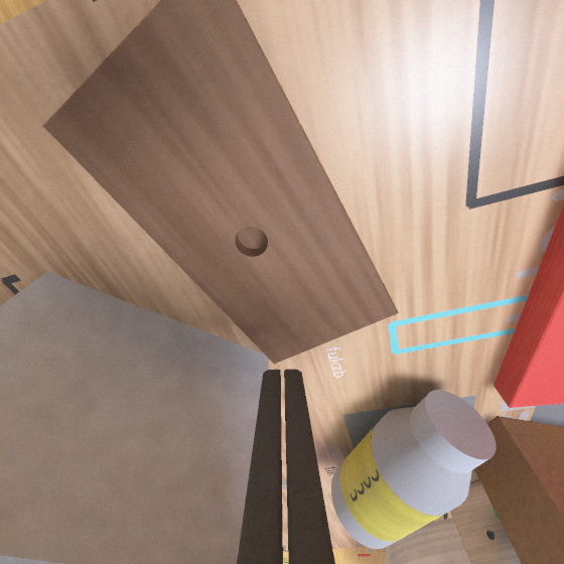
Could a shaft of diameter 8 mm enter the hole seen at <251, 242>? yes
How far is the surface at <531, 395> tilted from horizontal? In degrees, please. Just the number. 0
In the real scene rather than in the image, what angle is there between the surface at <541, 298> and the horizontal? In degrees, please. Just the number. 90
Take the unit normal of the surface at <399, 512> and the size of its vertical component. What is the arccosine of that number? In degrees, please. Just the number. 27
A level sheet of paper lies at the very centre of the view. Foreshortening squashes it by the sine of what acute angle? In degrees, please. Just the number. 56
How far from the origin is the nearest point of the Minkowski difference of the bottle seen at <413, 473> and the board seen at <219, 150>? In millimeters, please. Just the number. 49
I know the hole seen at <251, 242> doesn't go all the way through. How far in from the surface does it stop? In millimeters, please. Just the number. 5
